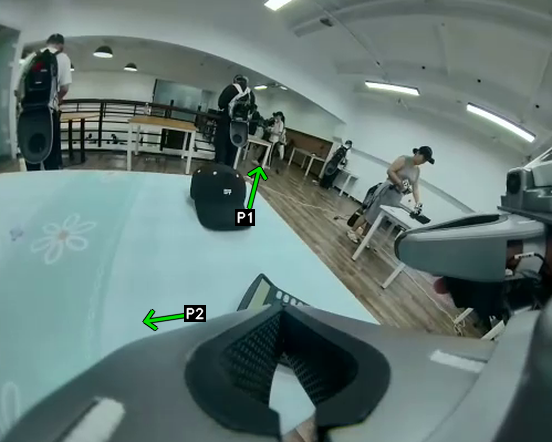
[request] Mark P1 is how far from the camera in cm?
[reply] 418.8 centimeters
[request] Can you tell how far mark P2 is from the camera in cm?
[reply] 18.4 centimeters
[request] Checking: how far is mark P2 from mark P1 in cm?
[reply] 427.6 centimeters
